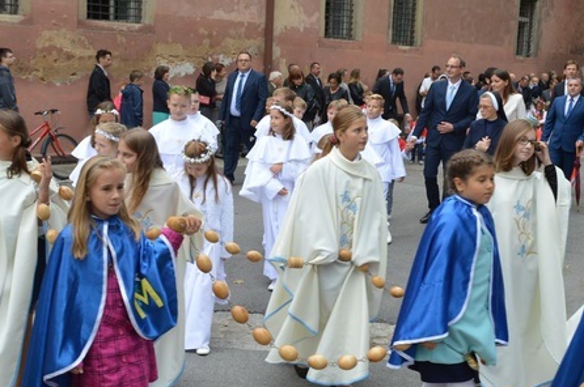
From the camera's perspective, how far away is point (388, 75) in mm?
19335

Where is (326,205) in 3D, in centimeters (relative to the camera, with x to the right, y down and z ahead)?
(21, 8, 555)

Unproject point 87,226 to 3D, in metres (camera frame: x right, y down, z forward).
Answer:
(-0.88, 0.14, 3.98)

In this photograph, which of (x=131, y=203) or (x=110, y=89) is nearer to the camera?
(x=131, y=203)

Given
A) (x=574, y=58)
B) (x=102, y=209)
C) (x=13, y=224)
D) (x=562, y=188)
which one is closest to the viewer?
(x=102, y=209)

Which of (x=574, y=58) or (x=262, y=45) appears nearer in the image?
(x=262, y=45)

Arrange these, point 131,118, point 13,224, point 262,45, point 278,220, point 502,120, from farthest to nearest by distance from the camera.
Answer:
point 262,45 > point 131,118 > point 502,120 > point 278,220 > point 13,224

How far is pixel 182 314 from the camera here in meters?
5.23

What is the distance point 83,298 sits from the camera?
156 inches

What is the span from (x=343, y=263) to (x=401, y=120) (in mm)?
14802

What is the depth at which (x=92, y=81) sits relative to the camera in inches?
571

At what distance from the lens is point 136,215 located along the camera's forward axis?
5.44 m

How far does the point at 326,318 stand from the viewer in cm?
563

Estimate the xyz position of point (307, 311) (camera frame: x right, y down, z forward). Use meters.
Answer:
(0.09, 0.72, 5.57)

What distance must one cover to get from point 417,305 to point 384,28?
56.9ft

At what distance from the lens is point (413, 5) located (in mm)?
22099

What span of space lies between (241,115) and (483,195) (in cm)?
945

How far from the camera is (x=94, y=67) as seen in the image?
1467 centimetres

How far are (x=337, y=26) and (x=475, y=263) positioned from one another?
16494mm

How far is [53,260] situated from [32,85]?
1082 cm

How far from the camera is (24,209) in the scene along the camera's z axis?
16.5 ft

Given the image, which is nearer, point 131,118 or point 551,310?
point 551,310

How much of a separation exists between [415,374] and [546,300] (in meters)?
1.09
